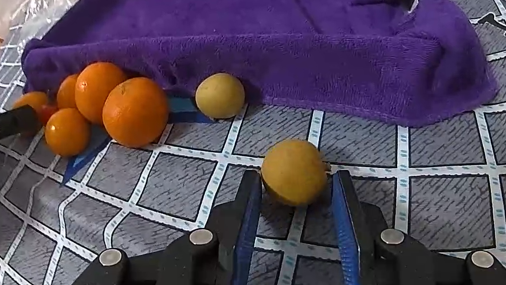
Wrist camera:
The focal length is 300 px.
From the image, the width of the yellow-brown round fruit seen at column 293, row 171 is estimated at 2.8 centimeters.
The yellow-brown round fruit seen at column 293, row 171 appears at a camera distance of 11.5 centimeters.
